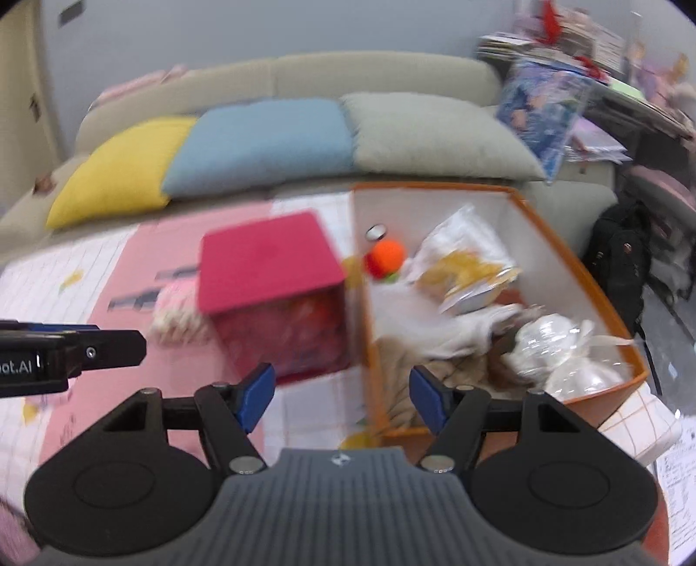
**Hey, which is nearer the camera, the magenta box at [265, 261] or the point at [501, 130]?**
The magenta box at [265, 261]

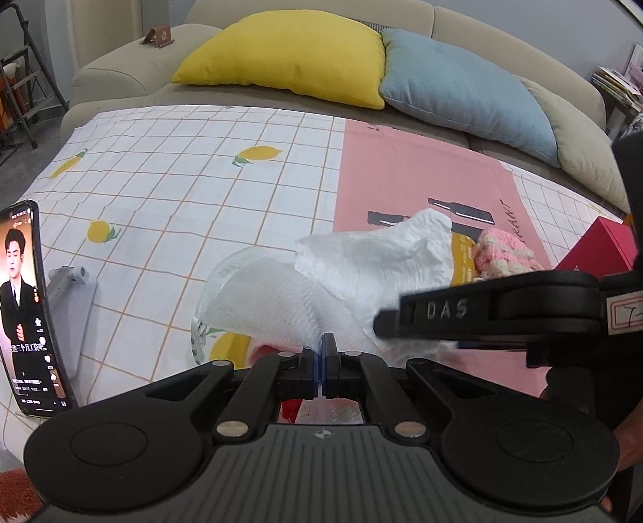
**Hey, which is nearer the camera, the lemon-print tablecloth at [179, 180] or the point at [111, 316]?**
The point at [111, 316]

